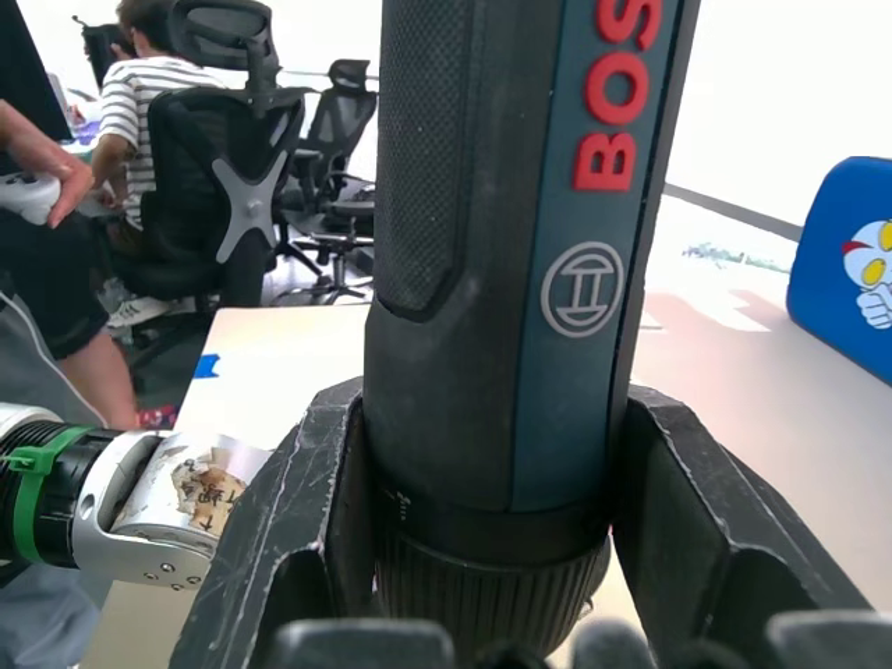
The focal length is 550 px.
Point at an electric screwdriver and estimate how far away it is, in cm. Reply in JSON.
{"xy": [527, 121], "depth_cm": 5.5}
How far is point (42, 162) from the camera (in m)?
0.669
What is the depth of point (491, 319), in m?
0.060
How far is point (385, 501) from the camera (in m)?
0.075
